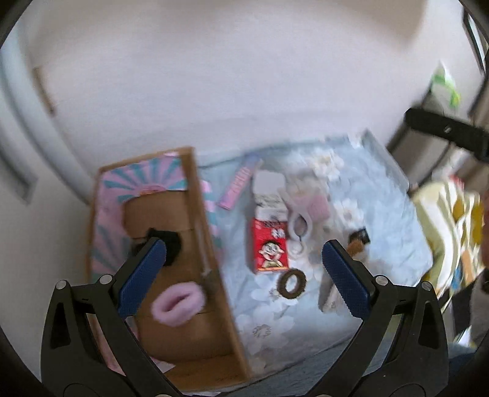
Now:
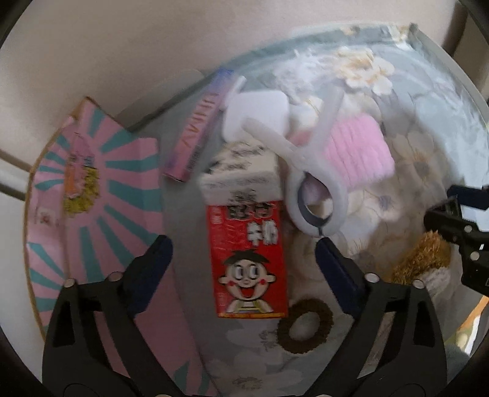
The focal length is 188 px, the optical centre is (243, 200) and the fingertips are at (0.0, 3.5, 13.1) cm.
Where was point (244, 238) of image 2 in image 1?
[270, 234]
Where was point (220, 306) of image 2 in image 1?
[259, 264]
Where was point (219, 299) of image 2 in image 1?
[258, 260]
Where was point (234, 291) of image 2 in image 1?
[266, 257]
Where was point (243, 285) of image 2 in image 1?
[270, 254]
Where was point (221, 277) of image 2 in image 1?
[260, 250]
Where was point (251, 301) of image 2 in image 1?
[274, 261]
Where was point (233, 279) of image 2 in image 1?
[265, 251]
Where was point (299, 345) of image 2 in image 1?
[291, 295]
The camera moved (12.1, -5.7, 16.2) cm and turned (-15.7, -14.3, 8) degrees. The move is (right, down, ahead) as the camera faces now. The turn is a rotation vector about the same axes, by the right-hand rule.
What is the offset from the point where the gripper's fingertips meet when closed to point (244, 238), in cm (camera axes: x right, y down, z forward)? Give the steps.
Same point in image 1: (270, 234)
Lens distortion: small
Corrected for the turn = (270, 234) rotated by (15.7, 14.3, -8) degrees = (322, 175)
Parallax in x = 322 − 244 = 78 px
Pixels from centre = 322 − 243 = 79 px
Depth = (focal length × move right − pixels from centre × move ahead) / parallax = (188 × 12.1 − 79 × 16.2) / 78 = (2274.8 − 1279.8) / 78 = 995 / 78 = 12.8 cm
Right of the camera = (x − centre x) × depth / focal length = (244 − 243) × 12.8 / 188 = 0.1 cm
Down from the camera = (y − centre y) × depth / focal length = (238 − 200) × 12.8 / 188 = 2.6 cm
Offset = (right, down, depth) − fingertips = (0.1, 2.6, 12.8) − (0.0, 3.5, 13.1) = (0.1, -0.9, -0.3) cm
Between the fingers? yes
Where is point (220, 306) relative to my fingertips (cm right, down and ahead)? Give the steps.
Same point in image 1: (259, 264)
Lens distortion: too large to triangulate
Depth ≈ 12.1 cm
Right of the camera ≈ -1.7 cm
Down from the camera ≈ 7.8 cm
Offset = (right, down, depth) − fingertips = (-1.7, 7.8, 12.1) − (0.0, 3.5, 13.1) = (-1.7, 4.3, -1.0) cm
Between the fingers? no
